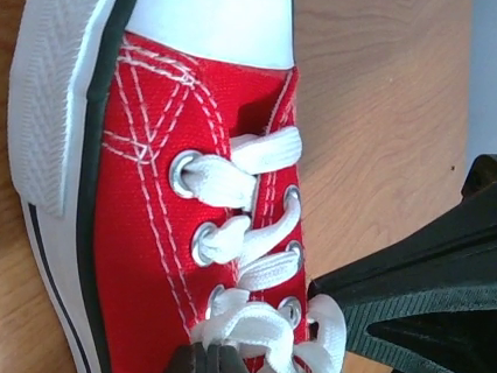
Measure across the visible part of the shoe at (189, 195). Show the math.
Real size ≈ 7.2 cm
Endpoints: (26, 219), (296, 180)
Size in the image = sqrt((296 - 26)^2 + (219 - 180)^2) = 273 px
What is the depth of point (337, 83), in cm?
24.8
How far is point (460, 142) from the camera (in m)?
0.531
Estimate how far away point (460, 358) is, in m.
0.148
